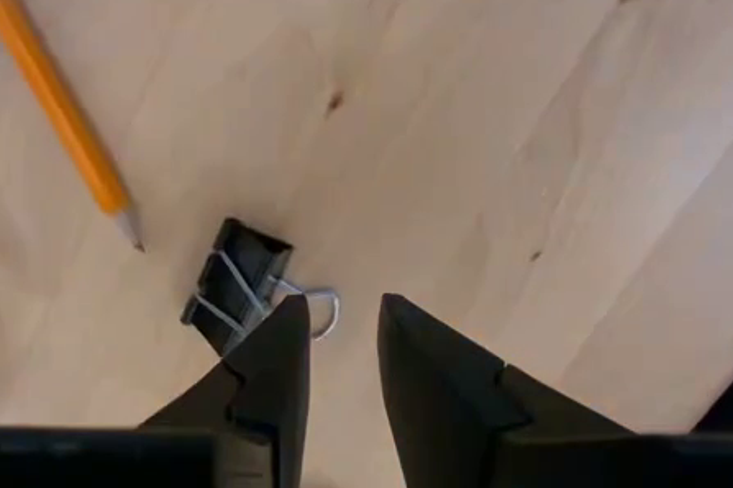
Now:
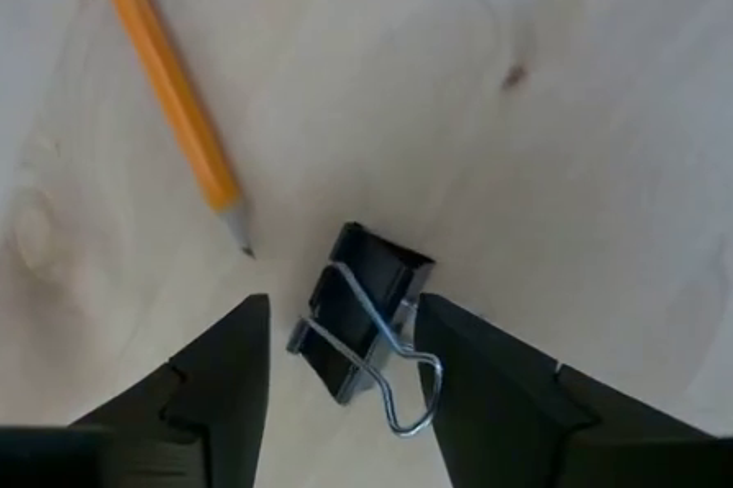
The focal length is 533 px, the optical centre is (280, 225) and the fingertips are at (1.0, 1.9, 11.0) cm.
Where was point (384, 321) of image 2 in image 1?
[254, 293]
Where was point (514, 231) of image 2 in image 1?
[346, 219]
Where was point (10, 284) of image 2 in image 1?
out of view
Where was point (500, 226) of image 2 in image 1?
[337, 216]
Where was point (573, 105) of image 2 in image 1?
[378, 121]
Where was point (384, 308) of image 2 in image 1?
[255, 284]
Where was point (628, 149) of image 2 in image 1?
[418, 151]
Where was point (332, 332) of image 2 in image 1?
[216, 306]
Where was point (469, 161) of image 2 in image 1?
[309, 166]
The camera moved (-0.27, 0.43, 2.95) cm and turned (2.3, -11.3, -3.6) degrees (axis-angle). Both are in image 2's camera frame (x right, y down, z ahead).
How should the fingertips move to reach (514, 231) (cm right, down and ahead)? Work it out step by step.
Match in image 1: (346, 219)
Lens distortion: small
With the camera's turn undone = (346, 219) rotated by (-2.3, 11.3, 3.6) degrees = (456, 248)
Disparity in x = 456 - 514 = -58 px
Pixels from centre = 456 - 280 = 176 px
Depth = (focal length * move right - pixels from centre * move ahead) / disparity = (533 * (-0.27) - 176 * 2.95) / (-58) = (-143.91 - 519.2) / (-58) = -663.11 / (-58) = 11.4 cm
Right of the camera = (x - centre x) * depth / focal length = (514 - 280) * 11.4 / 533 = 5.0 cm
Down from the camera = (y - centre y) * depth / focal length = (231 - 225) * 11.4 / 533 = 0.1 cm
From the fingertips = (right, down, depth) - fingertips = (5.0, 0.1, 11.4) - (1.0, 1.9, 11.0) = (4.0, -1.8, 0.4) cm
If I closed now, would that point be between the fingertips? maybe
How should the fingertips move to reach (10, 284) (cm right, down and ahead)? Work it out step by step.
Match in image 1: out of view, so can't triangulate
Depth ~ 13.9 cm
Right of the camera = (x - centre x) * depth / focal length = (10 - 280) * 13.9 / 533 = -7.0 cm
Down from the camera = (y - centre y) * depth / focal length = (284 - 225) * 13.9 / 533 = 1.5 cm
From the fingertips = (right, down, depth) - fingertips = (-7.0, 1.5, 13.9) - (1.0, 1.9, 11.0) = (-8.0, -0.4, 2.9) cm
If I closed now, would that point be between the fingertips? no
